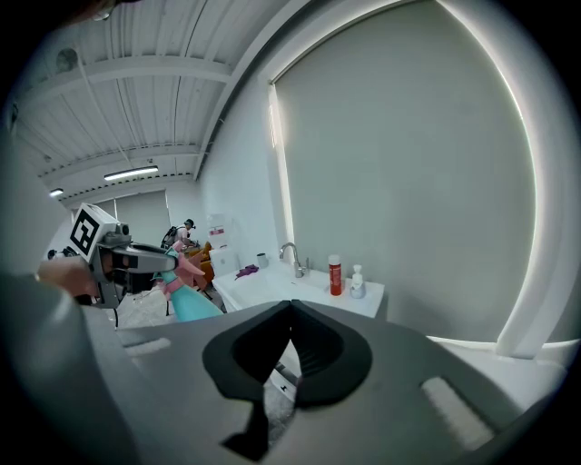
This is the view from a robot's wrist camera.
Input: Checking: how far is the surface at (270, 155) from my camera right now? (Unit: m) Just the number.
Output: 1.056
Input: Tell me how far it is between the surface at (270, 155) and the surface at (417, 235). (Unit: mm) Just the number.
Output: 1150
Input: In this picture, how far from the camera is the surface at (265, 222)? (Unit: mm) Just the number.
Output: 1214
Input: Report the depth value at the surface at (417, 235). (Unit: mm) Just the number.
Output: 536
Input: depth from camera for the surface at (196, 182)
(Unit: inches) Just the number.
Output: 150.9
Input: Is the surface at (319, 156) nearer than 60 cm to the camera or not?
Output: no
